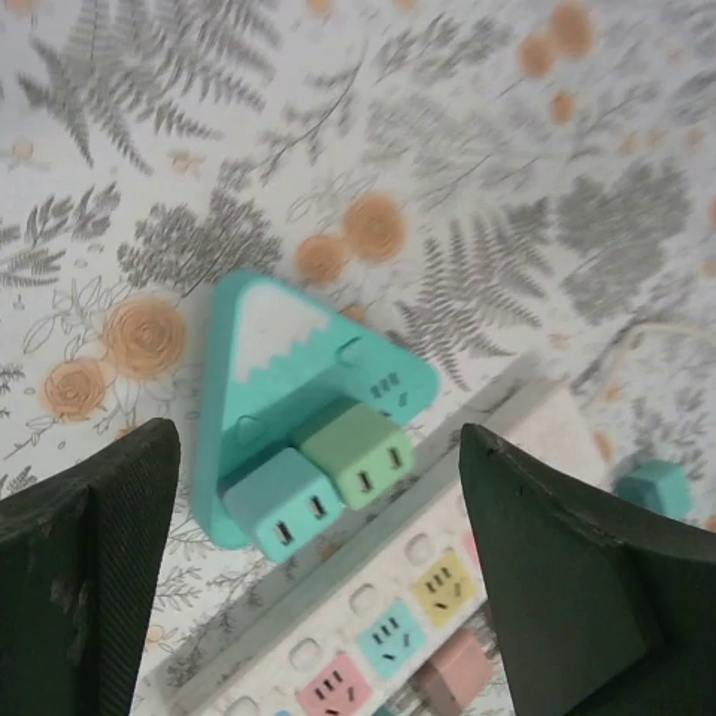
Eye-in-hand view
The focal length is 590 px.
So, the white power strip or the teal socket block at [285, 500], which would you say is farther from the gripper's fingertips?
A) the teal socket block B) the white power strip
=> B
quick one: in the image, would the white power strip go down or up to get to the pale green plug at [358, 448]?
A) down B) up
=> B
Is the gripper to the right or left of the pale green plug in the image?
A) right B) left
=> B
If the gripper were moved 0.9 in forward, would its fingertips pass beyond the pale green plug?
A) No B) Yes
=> A
